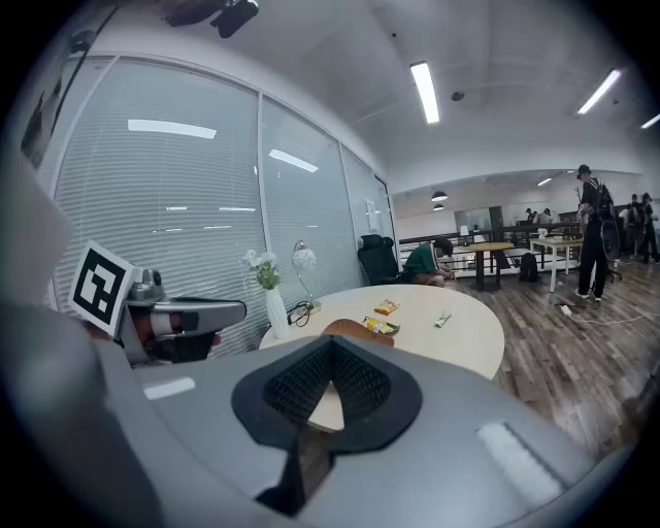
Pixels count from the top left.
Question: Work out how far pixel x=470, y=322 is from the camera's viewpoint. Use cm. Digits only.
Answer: 42.5

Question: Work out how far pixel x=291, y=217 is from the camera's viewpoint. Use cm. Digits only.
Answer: 105.8

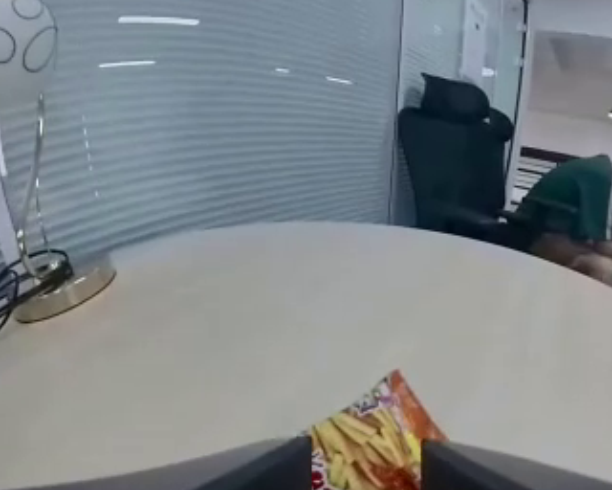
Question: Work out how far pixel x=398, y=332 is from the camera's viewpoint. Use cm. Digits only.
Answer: 22.0

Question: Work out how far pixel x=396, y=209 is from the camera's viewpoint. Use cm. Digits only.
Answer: 114.4

